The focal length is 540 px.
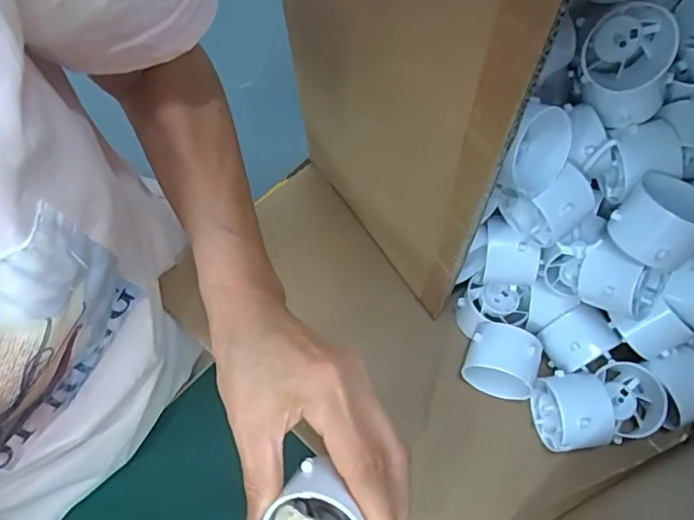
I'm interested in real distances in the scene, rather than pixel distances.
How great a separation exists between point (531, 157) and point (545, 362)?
16.8cm

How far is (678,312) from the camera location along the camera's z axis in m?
0.353

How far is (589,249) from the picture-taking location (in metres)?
0.341

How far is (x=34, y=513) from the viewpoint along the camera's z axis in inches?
14.67

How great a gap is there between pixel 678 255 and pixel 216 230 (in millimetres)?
256

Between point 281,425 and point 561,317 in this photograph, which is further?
point 561,317

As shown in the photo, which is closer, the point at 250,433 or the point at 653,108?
the point at 250,433

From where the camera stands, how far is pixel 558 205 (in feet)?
1.053

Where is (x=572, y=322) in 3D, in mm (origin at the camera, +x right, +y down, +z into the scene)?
(160, 45, 384)

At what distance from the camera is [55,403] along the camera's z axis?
0.329 metres

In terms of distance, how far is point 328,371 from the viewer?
23.7 centimetres

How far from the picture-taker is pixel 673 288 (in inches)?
13.78

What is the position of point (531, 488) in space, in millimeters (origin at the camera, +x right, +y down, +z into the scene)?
(130, 161, 381)

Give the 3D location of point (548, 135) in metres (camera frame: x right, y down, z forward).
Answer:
(0.118, -0.073, 0.317)

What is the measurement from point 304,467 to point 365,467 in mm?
38

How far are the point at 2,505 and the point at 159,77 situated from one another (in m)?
0.289

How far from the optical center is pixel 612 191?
1.203 ft

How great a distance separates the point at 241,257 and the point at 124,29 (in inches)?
4.74

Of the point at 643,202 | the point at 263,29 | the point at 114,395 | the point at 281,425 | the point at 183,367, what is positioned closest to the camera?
the point at 281,425

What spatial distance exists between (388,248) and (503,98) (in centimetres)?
24.2

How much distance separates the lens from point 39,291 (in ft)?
0.705

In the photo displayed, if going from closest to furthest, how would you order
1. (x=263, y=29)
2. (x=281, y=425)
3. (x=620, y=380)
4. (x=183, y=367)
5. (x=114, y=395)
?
(x=281, y=425)
(x=114, y=395)
(x=620, y=380)
(x=183, y=367)
(x=263, y=29)

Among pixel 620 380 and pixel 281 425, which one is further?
pixel 620 380
